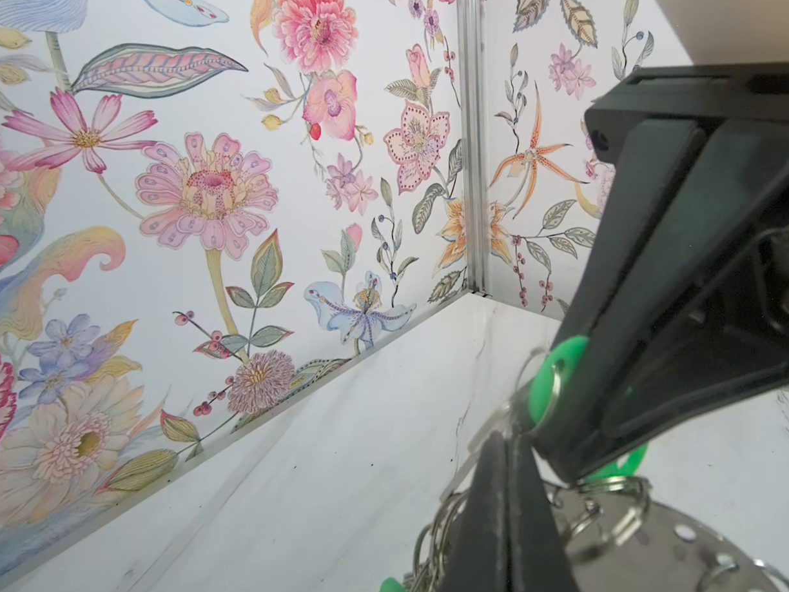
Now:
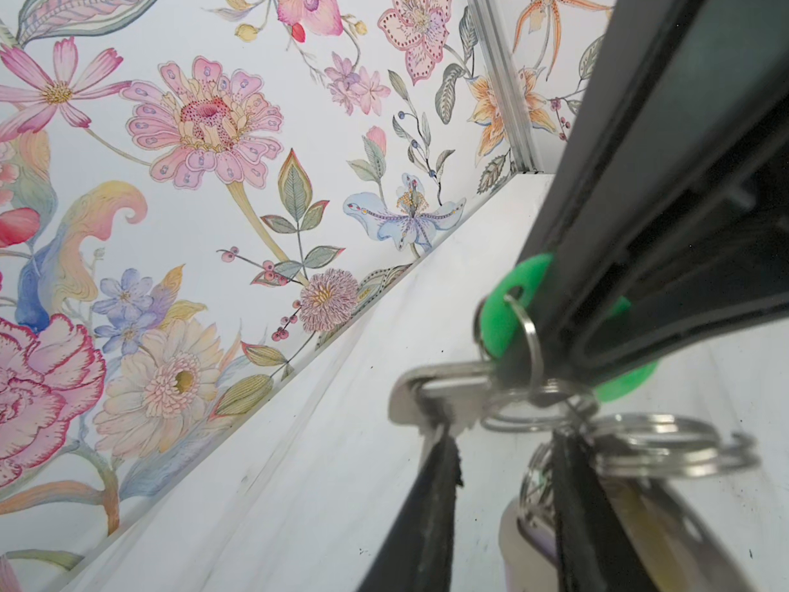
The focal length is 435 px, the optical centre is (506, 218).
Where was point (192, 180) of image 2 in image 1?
[176, 240]
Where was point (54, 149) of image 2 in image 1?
[61, 187]
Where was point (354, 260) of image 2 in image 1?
[298, 345]
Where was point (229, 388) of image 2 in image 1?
[131, 459]
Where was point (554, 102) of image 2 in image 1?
[515, 239]
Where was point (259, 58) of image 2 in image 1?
[275, 145]
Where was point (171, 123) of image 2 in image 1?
[177, 185]
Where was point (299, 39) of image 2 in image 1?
[314, 136]
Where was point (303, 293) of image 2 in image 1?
[239, 370]
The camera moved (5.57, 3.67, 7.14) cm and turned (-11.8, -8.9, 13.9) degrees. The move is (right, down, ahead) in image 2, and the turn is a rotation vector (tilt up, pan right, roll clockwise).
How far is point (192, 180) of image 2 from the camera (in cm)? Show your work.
Match in image 1: (176, 240)
Lens distortion: small
Without the rotation = (176, 240) rotated by (11.8, 8.9, -13.9) degrees = (276, 216)
Shift in x = 276 - 192 = 84 px
Pixels from centre = 276 - 506 = -230 px
Depth = (focal length * move right - pixels from centre * move ahead) / shift = (435 * 5.57 - (-230) * 7.14) / 84 = (2422.95 - (-1642.2)) / 84 = 4065.15 / 84 = 48.4 cm
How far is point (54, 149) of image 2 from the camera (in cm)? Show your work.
Match in image 1: (61, 187)
Lens distortion: small
Without the rotation = (61, 187) rotated by (11.8, 8.9, -13.9) degrees = (172, 195)
Shift in x = 172 - 54 = 118 px
Pixels from centre = 172 - 506 = -334 px
Depth = (focal length * move right - pixels from centre * move ahead) / shift = (435 * 5.57 - (-334) * 7.14) / 118 = (2422.95 - (-2384.76)) / 118 = 4807.71 / 118 = 40.7 cm
